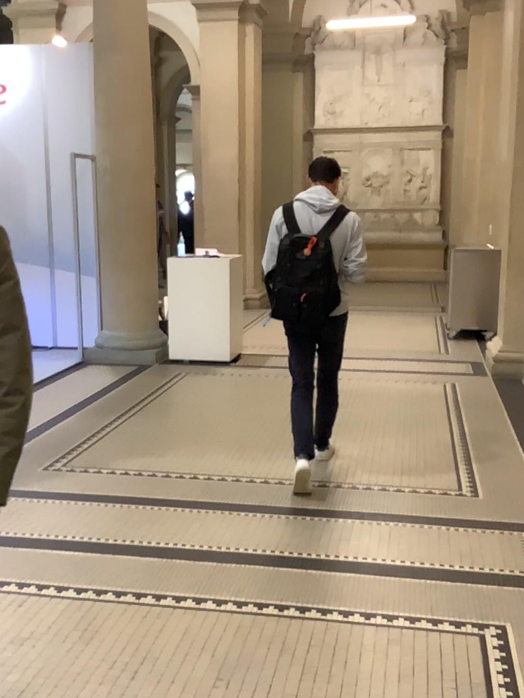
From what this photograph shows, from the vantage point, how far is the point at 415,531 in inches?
156

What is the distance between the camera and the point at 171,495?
443 cm

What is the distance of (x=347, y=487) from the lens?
453cm

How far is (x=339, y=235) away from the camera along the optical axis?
4.48 metres

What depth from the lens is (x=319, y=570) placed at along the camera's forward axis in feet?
11.6

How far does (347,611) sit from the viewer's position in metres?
3.19

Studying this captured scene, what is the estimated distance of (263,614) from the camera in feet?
10.4

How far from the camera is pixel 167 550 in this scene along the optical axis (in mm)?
3748

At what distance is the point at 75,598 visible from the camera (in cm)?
329
